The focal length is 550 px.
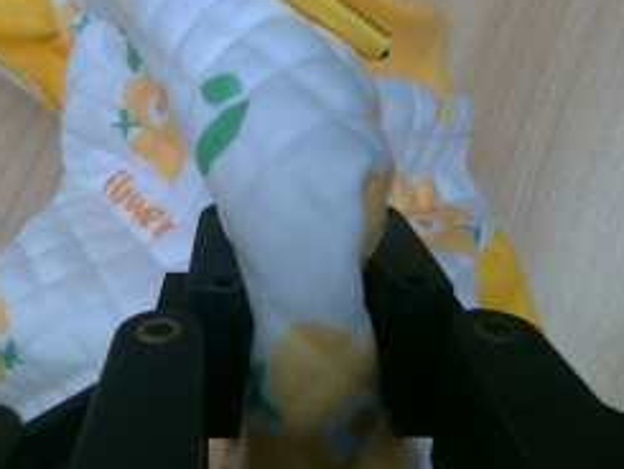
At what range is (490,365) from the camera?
0.069 meters

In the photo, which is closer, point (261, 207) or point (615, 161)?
point (261, 207)

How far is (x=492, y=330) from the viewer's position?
0.079 meters

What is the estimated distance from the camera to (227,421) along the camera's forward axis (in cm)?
8.1

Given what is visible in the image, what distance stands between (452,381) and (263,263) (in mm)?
29

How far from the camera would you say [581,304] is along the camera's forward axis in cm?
20.0

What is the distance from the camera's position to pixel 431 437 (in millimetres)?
85

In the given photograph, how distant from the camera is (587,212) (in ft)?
0.662

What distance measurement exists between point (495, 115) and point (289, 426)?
0.154 meters

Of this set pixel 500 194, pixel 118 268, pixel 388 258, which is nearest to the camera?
pixel 388 258

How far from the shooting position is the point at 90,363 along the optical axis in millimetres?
97

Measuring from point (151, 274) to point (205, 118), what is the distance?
4.2 cm

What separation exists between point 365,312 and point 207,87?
0.040 m

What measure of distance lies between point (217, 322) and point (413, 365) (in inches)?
1.12

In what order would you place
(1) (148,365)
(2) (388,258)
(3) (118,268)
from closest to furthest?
(1) (148,365) → (2) (388,258) → (3) (118,268)

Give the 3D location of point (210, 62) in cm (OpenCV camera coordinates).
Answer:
(-1.6, -2.6, 8.2)

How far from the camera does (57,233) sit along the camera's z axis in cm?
11.8

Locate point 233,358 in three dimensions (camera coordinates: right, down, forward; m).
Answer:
(-0.011, 0.017, 0.078)

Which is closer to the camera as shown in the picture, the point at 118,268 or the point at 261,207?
the point at 261,207

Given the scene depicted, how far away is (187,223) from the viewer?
0.382 ft

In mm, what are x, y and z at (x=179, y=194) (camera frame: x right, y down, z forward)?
(-29, -9, 120)

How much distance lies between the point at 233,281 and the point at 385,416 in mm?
30

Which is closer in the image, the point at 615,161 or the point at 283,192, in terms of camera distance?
the point at 283,192
